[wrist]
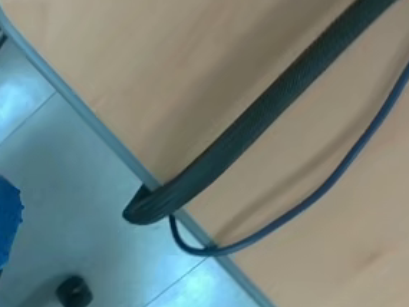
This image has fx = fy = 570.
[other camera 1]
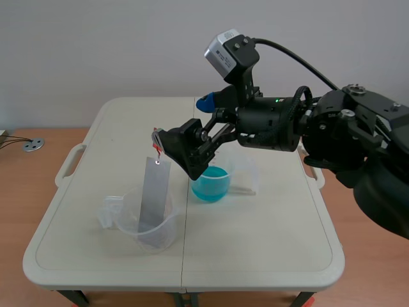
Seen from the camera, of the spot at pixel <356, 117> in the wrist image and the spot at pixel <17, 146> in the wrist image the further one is the spot at pixel <17, 146> in the wrist image.
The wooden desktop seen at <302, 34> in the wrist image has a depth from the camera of 12 inches.
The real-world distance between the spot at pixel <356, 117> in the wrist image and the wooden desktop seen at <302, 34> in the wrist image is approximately 2 inches.
